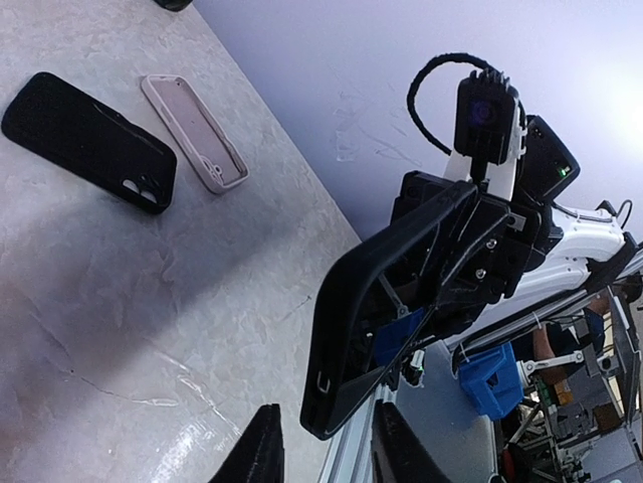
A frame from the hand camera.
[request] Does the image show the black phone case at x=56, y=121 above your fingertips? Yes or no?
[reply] Yes.
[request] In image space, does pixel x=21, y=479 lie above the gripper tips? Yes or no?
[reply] No.
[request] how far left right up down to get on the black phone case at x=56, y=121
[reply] 19.5 cm left / 7.9 cm up.
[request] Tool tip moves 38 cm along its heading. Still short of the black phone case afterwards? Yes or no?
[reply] No.
